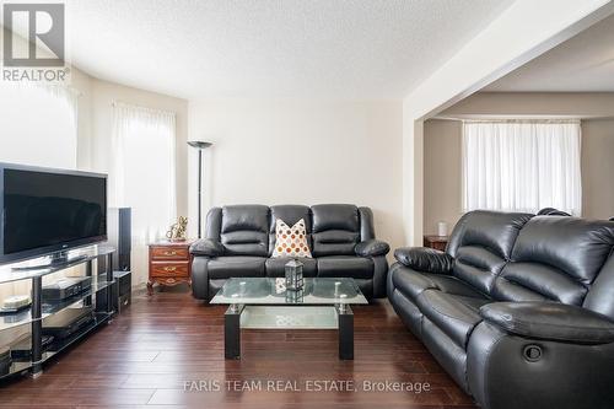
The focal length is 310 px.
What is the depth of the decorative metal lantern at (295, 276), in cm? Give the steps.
Opposite edges: (293, 258), (294, 291)
True size ≈ 27.3 cm
Apparent size = sqrt((294 - 293)^2 + (291 - 258)^2) = 33 px
Distance = focal length * true size / apparent size = 310 * 27.3 / 33 = 256.5 cm
